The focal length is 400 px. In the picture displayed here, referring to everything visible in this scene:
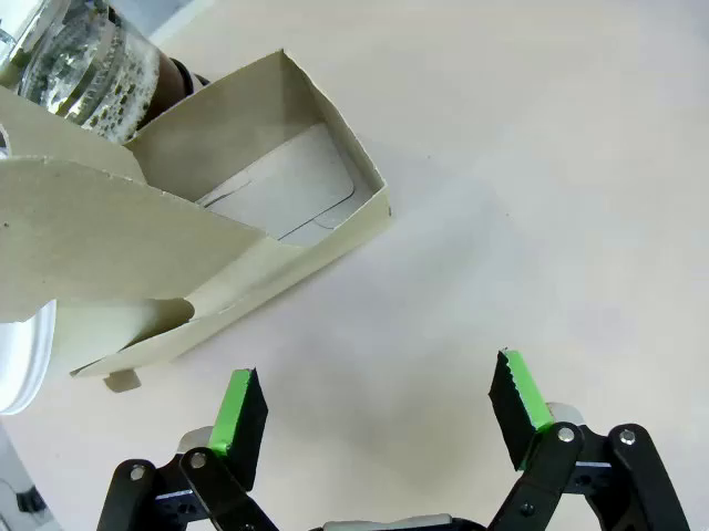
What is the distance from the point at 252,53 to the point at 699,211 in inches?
13.60

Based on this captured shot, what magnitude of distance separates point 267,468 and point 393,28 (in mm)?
313

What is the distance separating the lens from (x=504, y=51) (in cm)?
23.3

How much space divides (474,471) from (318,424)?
0.103 meters

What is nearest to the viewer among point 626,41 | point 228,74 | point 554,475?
point 554,475

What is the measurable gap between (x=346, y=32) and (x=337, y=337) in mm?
209

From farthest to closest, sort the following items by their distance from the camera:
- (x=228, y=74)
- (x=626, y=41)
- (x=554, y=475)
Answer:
(x=626, y=41) > (x=228, y=74) > (x=554, y=475)

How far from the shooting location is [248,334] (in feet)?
0.811

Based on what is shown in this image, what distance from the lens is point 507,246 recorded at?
0.228 metres

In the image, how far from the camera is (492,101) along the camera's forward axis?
0.233 metres

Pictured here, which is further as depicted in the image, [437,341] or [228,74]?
[437,341]

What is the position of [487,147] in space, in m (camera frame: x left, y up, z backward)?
(-0.083, 0.077, -0.232)

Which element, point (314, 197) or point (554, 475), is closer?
point (554, 475)

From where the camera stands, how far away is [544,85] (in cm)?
22.8

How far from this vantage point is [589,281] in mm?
219

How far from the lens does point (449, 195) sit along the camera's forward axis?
0.769ft

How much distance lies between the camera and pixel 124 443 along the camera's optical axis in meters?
0.257

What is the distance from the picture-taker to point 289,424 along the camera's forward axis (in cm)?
24.1

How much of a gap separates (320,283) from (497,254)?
108 mm

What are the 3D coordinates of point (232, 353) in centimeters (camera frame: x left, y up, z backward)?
(7.9, -5.3, -24.8)

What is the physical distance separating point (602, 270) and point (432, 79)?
164 mm

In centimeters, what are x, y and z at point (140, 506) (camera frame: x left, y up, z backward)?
(5.1, -5.6, -7.5)

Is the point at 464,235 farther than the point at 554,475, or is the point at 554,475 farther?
the point at 464,235
